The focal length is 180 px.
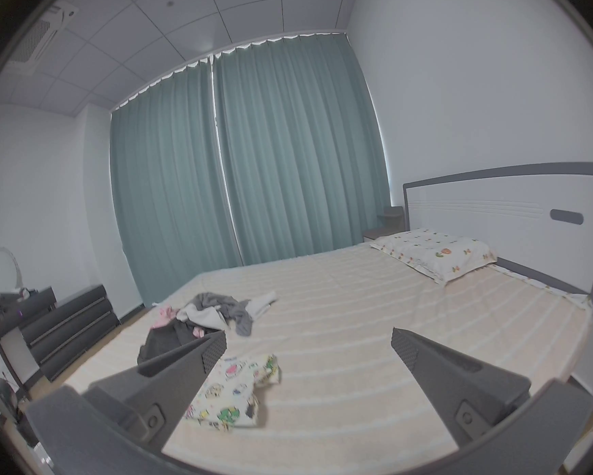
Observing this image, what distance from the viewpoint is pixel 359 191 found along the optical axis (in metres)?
1.70

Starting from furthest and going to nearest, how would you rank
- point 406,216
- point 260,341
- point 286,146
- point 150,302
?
point 150,302 > point 286,146 > point 406,216 > point 260,341

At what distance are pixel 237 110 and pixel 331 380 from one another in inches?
84.33

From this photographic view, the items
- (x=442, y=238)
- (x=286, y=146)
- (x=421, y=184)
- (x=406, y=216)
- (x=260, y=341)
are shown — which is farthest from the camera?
(x=286, y=146)

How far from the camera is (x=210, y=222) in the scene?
67.40 inches

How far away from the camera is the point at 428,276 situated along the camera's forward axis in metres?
0.65

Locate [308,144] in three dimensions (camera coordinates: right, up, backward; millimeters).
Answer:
(109, 900, -1594)

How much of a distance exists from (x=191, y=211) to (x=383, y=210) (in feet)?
6.66

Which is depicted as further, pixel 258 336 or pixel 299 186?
pixel 299 186

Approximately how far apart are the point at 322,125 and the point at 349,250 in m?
1.23

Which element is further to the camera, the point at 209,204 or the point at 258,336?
the point at 209,204

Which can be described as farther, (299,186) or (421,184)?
(299,186)

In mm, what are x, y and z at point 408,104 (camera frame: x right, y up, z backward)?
(832, 1021, -998)

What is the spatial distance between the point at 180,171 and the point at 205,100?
83.1 centimetres

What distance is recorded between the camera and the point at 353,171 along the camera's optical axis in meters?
1.65

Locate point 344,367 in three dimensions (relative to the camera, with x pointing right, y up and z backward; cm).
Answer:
(11.4, -31.5, -35.6)

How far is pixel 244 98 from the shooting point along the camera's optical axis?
1.52 m

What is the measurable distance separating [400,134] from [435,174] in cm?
53.1

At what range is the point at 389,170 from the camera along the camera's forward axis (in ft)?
5.16

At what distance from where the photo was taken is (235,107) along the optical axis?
1538 millimetres

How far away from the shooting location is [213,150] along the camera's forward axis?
1.60m

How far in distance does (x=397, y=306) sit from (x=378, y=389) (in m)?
0.33

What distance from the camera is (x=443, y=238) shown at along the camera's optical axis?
2.652ft
